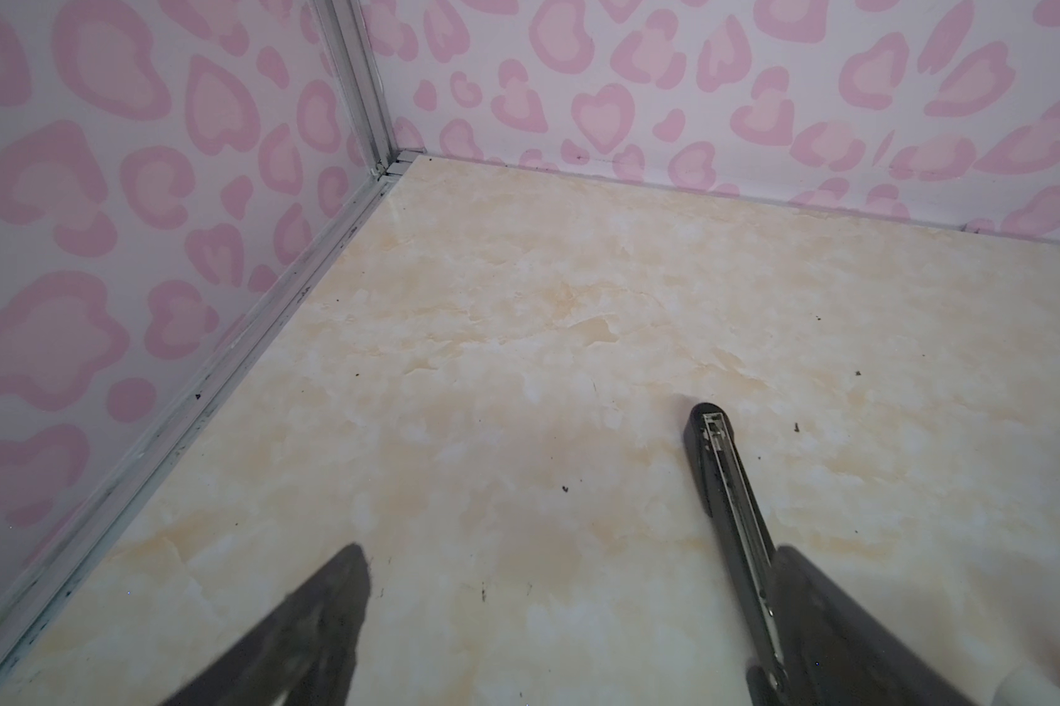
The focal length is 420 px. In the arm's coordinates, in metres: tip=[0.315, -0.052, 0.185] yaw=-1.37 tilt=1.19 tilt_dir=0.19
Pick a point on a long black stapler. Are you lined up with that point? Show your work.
Long black stapler: pixel (728, 474)
Where the gripper would land if it went straight down: (548, 664)
Error right in the image: about 0.111 m
Error up in the image: about 0.087 m
Image right, in the arm's axes = (cos(yaw), sin(yaw)) = (cos(-1.37), sin(-1.37)) = (0.199, -0.980)
Image up, in the arm's axes = (-sin(yaw), cos(yaw)) = (0.980, 0.199)
Move = error right * image right + error up * image up = 0.111 * (0.199, -0.980) + 0.087 * (0.980, 0.199) = (0.107, -0.091) m
Goal = tip + move = (0.315, -0.052) + (0.107, -0.091) = (0.422, -0.143) m
Distance to move = sqrt(0.107^2 + (-0.091)^2) = 0.140 m
Lined up (within 0.02 m)? 0.140 >= 0.02, so no
